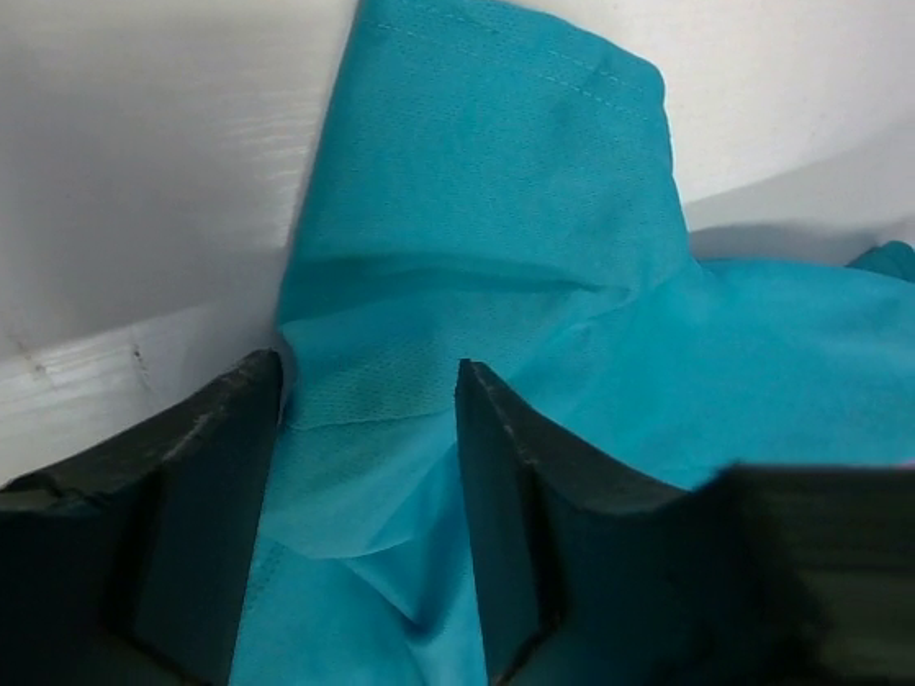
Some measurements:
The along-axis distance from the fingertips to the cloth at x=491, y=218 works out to 5cm.
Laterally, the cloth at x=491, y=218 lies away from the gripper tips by 3cm right.
